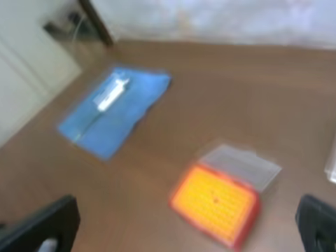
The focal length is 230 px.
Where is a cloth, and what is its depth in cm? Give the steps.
Position in the image: (129, 105)
Endpoints: (80, 146), (143, 70)
Size in the image = sqrt((143 - 80)^2 + (146 - 70)^2) = 99 px
Real size: about 31.9 cm
Distance from the camera = focal length * real size / size in the image = 230 * 31.9 / 99 = 74.1 cm
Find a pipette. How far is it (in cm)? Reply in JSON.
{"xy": [112, 97], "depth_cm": 74.3}
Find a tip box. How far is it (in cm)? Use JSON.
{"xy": [215, 204], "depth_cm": 35.2}
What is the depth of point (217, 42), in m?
0.73
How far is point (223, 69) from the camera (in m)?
0.64
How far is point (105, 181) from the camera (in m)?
0.53
